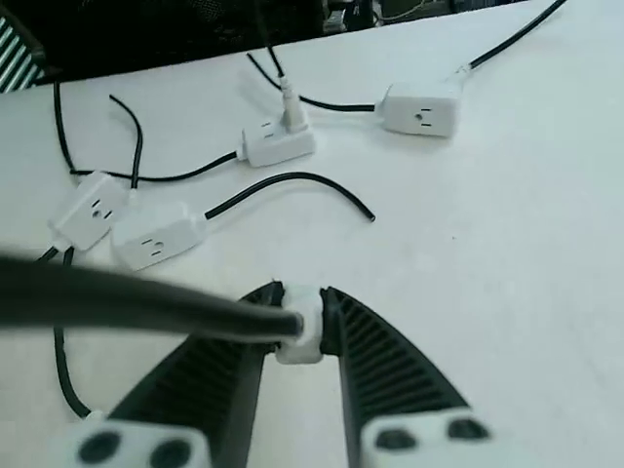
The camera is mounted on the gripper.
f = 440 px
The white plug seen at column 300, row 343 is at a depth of 4.6 in.
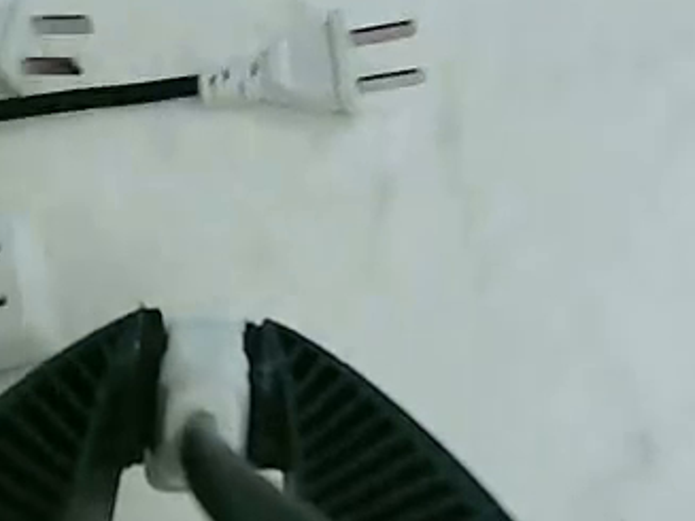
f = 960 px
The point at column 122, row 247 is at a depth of 8.4 in.
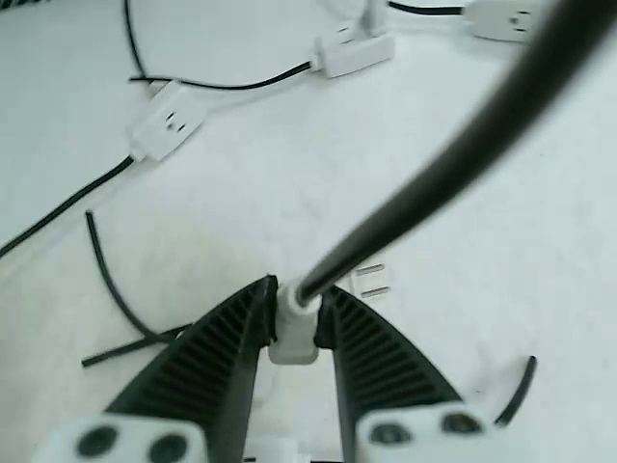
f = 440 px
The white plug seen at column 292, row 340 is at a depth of 4.9 in.
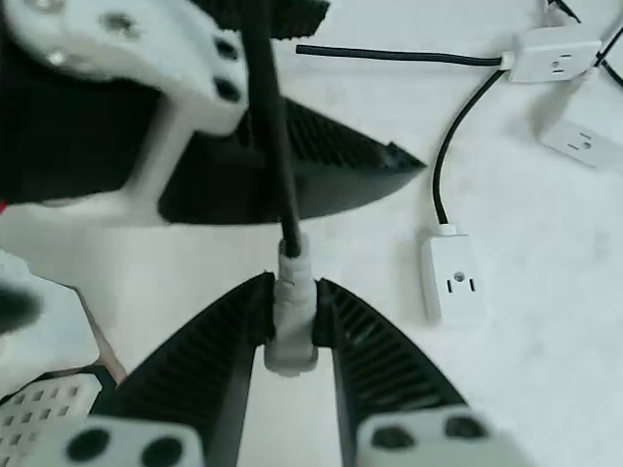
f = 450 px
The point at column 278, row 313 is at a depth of 4.7 in.
